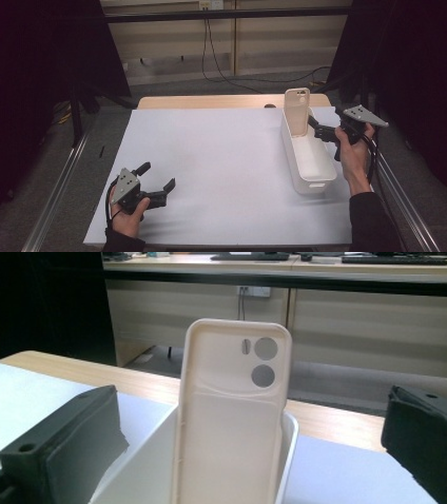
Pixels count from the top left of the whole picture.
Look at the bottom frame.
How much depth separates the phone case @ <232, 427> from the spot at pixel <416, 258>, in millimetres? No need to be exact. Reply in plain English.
Depth difference is 995 millimetres.
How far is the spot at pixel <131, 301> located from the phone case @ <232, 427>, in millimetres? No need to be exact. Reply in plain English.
1615 millimetres
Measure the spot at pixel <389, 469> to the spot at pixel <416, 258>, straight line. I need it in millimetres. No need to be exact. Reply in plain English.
Straight line: 1334 millimetres.
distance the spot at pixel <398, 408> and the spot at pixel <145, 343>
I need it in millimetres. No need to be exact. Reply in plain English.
About 1782 millimetres apart.
